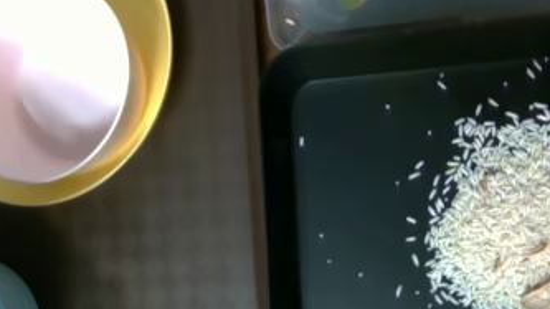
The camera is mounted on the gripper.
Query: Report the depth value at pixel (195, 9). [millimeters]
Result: 340 millimetres.
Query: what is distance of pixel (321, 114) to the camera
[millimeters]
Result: 315 millimetres.
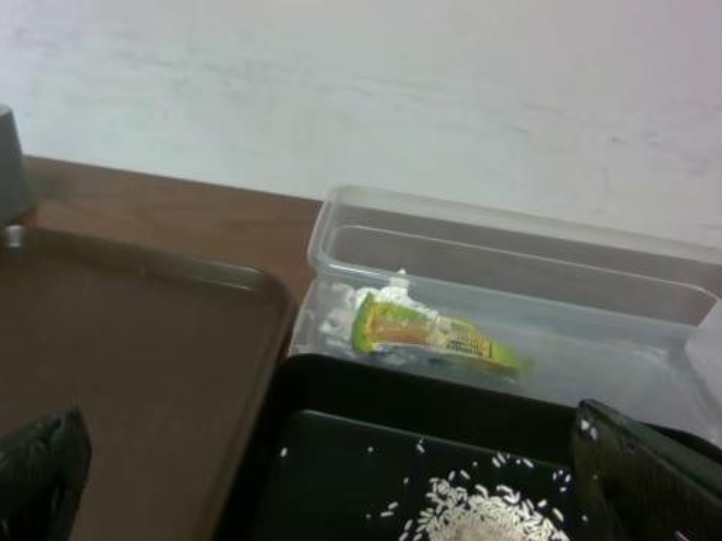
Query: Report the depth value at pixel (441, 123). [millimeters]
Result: 565 millimetres.
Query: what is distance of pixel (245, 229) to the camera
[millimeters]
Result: 517 millimetres.
